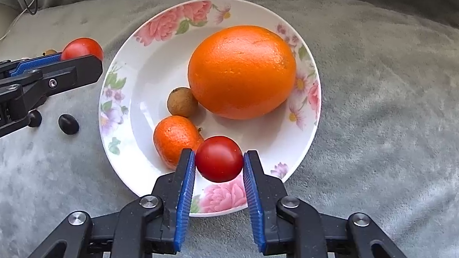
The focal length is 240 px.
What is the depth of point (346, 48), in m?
0.189
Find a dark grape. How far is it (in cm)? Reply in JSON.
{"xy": [69, 124], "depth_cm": 21.5}
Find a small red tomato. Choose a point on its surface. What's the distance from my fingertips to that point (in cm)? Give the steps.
Where the fingertips would meet: pixel (218, 162), depth ≈ 12.9 cm
Small red tomato: pixel (219, 159), depth ≈ 11.3 cm
Forward = object depth − fingertip depth = 11.3 − 12.9 = -1.6 cm
Right of the fingertips ≈ 0.1 cm
Down from the fingertips ≈ -0.6 cm
Straight-line distance = √(forward² + right² + down²) = √((-1.6)² + 0.1² + (-0.6)²) = 1.7 cm
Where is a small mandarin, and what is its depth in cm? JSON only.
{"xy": [175, 139], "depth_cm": 15.7}
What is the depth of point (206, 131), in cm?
18.9
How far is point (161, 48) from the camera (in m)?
0.213
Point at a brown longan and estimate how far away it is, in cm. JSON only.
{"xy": [181, 102], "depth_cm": 17.8}
